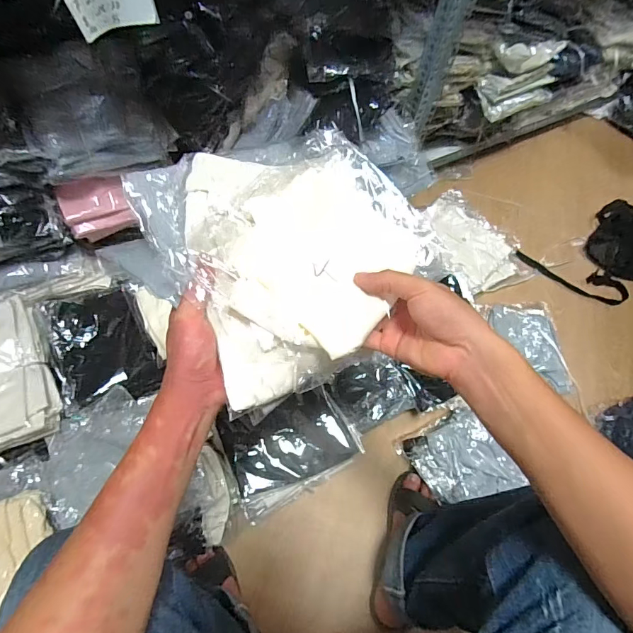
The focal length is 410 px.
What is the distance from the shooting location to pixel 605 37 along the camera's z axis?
43.95 inches

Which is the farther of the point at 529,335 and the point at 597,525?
the point at 529,335

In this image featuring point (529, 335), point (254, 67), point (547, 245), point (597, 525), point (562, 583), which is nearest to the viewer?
point (597, 525)

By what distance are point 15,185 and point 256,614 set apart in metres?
0.86

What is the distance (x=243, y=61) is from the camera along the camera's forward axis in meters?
0.82

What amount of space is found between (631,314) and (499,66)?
2.296 feet

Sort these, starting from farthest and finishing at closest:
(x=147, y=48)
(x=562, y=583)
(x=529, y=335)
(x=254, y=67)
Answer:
1. (x=529, y=335)
2. (x=254, y=67)
3. (x=147, y=48)
4. (x=562, y=583)

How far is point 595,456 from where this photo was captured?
0.30 m

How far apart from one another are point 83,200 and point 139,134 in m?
0.18

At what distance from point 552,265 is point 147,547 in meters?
1.14

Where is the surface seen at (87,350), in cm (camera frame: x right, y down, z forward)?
(-44.9, 6.6, 80.1)

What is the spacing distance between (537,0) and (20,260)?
1.20 m

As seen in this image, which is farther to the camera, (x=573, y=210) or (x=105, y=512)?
(x=573, y=210)

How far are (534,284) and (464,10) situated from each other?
638 mm

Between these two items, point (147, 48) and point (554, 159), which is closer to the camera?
point (147, 48)

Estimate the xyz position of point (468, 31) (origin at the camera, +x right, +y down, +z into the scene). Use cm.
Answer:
(31.7, -59.6, 85.4)

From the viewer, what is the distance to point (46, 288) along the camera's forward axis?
0.83m

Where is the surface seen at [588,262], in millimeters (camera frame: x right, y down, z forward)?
(727, -145, 1092)

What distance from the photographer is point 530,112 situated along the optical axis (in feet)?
4.05

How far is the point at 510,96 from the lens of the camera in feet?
3.35

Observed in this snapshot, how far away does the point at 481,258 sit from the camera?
1010 millimetres

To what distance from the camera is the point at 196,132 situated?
86.3 centimetres

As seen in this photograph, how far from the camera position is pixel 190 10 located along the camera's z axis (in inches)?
29.05
